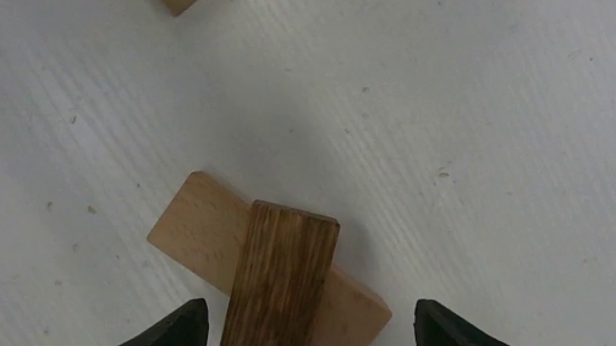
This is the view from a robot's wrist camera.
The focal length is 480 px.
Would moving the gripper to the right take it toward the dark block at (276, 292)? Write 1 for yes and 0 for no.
0

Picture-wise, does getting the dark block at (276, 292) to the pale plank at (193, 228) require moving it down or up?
up

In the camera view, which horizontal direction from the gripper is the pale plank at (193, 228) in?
left

